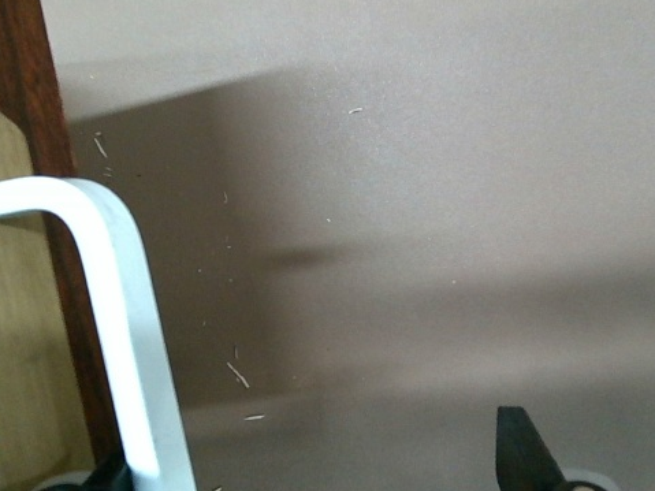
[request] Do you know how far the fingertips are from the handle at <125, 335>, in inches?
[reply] About 3.0 in.
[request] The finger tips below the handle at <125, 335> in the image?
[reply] Yes.
